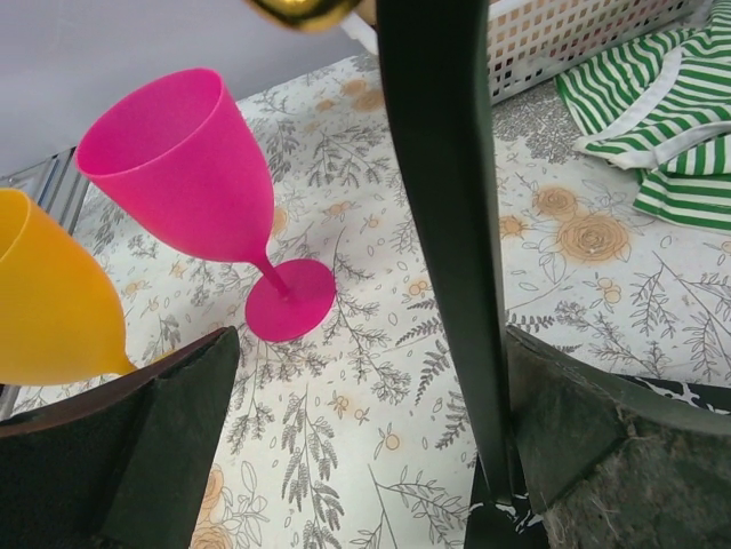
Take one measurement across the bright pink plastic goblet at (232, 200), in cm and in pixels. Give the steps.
Real size: about 18.1 cm
Opposite edges: (123, 98), (333, 294)
Apparent size = sqrt((333 - 123)^2 + (294 - 98)^2) = 287 px
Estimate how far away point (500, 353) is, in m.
0.101
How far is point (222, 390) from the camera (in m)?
0.134
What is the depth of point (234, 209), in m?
0.235
